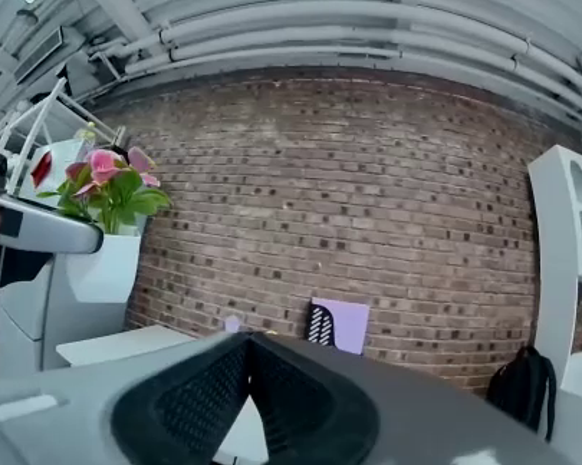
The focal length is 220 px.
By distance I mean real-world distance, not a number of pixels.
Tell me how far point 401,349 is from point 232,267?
905 millimetres

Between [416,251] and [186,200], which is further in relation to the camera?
[186,200]

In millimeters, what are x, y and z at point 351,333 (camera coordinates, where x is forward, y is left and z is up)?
(880, -261, -421)

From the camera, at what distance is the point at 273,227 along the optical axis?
108.7cm

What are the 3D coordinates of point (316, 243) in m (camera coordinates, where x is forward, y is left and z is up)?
(1.057, -0.125, -0.052)

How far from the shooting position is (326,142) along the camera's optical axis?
1.167 meters

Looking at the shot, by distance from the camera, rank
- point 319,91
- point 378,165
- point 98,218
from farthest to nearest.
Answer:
point 319,91
point 378,165
point 98,218

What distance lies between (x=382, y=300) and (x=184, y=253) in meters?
1.028

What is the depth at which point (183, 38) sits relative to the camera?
42.23 inches

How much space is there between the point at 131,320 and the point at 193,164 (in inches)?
40.55

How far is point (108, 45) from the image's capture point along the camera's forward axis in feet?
3.504

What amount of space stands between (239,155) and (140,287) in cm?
97.9

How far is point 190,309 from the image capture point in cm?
102.3

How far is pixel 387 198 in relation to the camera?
108.1 cm

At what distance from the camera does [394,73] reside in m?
1.257

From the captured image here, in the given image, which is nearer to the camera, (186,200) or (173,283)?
(173,283)

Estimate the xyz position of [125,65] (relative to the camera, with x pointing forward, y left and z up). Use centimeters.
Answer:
(116.8, 127.5, 138.0)

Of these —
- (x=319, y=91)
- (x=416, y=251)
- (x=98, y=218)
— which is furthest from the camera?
(x=319, y=91)

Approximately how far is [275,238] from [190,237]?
471mm

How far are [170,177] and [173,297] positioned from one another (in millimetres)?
739

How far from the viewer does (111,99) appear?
58.00 inches

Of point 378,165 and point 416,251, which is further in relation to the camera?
point 378,165

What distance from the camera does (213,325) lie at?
100.1 centimetres
